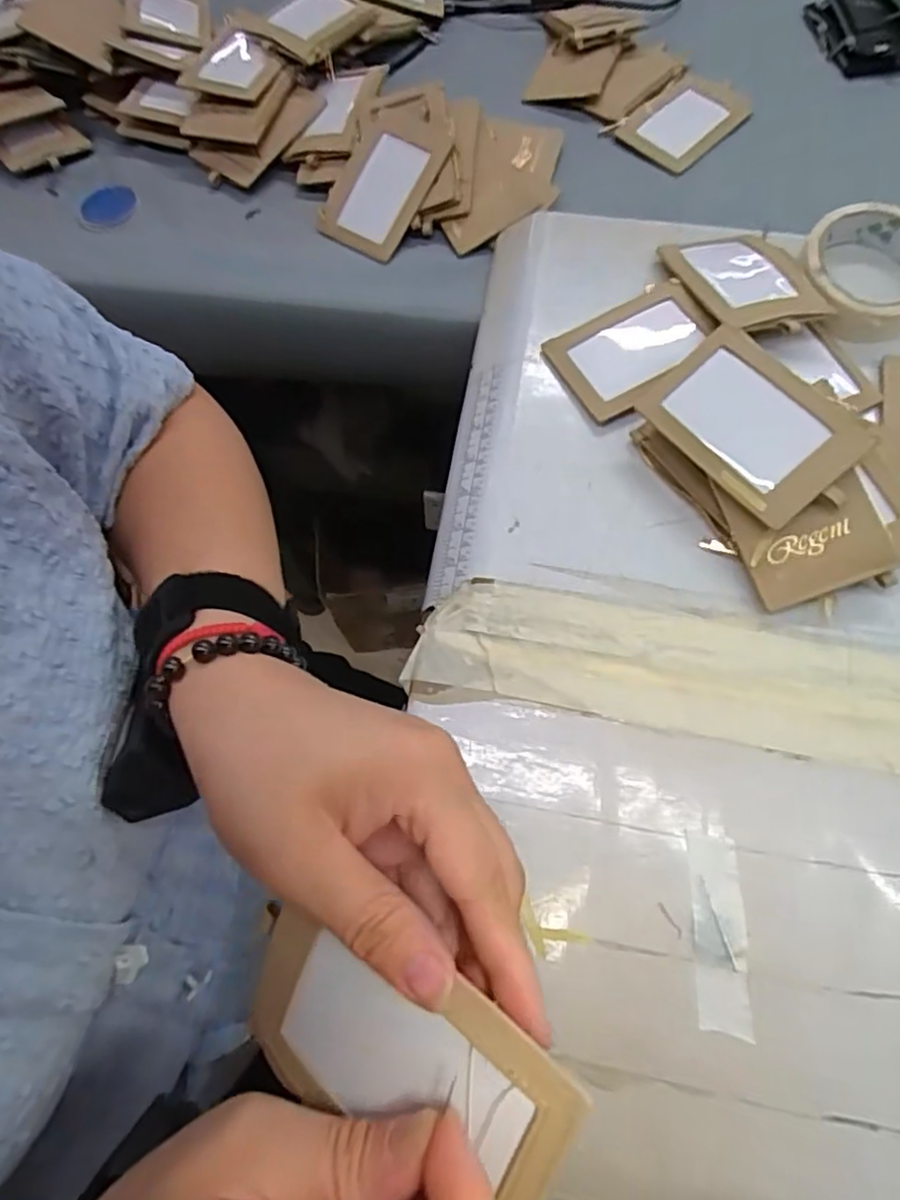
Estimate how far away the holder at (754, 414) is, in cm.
37.2
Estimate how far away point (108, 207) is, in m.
0.55
